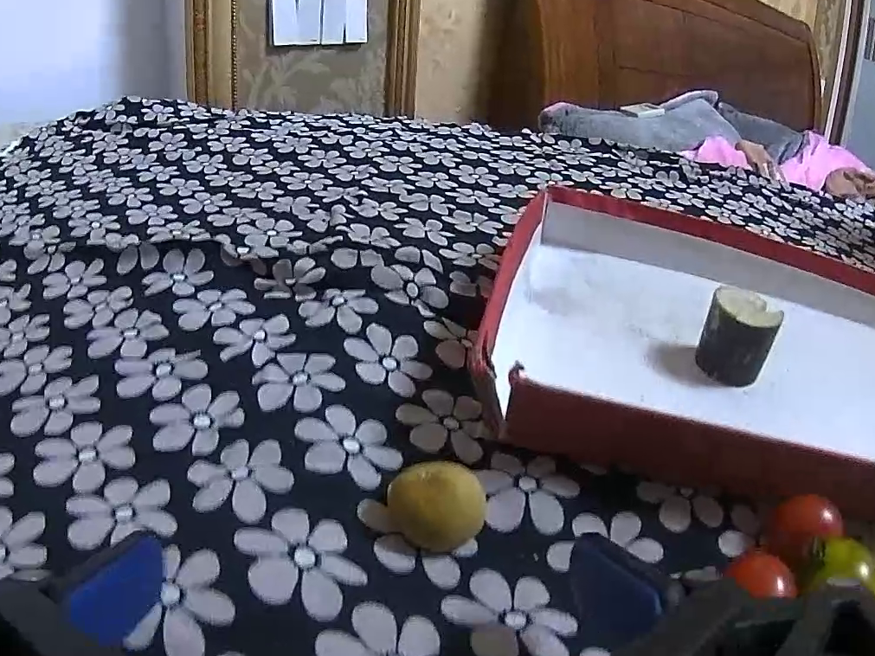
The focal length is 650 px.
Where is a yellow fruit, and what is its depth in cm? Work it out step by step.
Location: (436, 504)
Edges: (384, 507), (486, 507)
Apparent size = 486 - 384 = 102 px
Actual size ≈ 3.0 cm
Depth = focal length · actual size / apparent size = 650 · 3.0 / 102 = 19.1 cm
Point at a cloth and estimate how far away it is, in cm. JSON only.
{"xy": [42, 316], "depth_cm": 28.5}
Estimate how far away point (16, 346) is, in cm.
26.3
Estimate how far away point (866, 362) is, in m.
0.278
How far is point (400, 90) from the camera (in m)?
1.034
